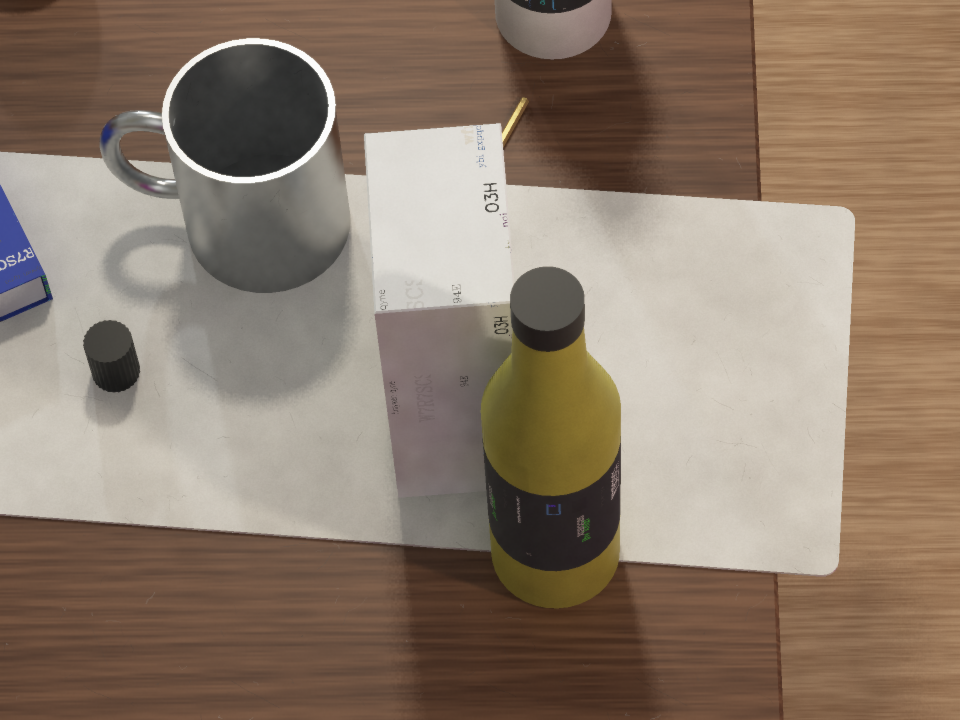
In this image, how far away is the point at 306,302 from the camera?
151.2cm

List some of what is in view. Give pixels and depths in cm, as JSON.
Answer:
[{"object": "cap", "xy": [111, 356], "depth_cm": 146.7}, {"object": "box", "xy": [439, 295], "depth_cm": 130.9}]

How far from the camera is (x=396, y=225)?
132.7 centimetres

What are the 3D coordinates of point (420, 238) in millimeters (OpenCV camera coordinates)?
(-25, -52, 1323)

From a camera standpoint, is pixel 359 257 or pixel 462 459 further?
pixel 359 257

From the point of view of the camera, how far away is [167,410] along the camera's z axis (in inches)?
58.48

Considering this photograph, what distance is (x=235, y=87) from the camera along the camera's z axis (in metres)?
1.495

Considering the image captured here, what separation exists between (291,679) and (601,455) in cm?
20.2

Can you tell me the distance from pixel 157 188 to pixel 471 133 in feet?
0.744

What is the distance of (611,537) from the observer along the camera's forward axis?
4.577ft

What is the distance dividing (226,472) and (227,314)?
0.087 metres

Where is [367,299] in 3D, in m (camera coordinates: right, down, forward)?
(-0.055, -0.030, 1.512)

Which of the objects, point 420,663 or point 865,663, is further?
point 865,663

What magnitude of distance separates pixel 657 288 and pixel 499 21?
174 mm

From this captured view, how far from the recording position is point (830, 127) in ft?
7.673

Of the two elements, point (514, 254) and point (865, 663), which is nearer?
point (514, 254)

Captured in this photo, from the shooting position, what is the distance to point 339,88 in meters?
1.575

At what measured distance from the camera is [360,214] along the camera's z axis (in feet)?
5.039
